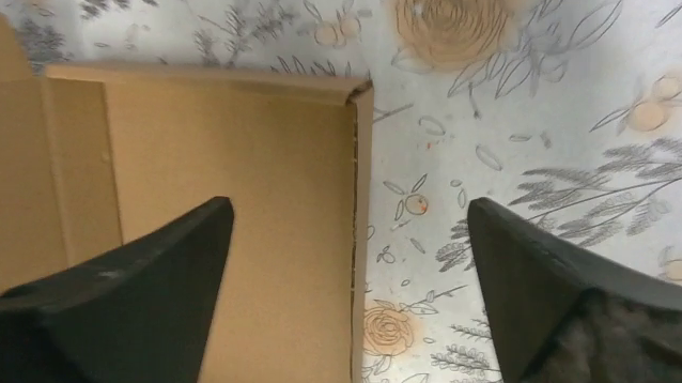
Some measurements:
[INFO] lateral correction for the box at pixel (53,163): left
[INFO] the box offset from the gripper tips along pointing direction: 1.6 inches
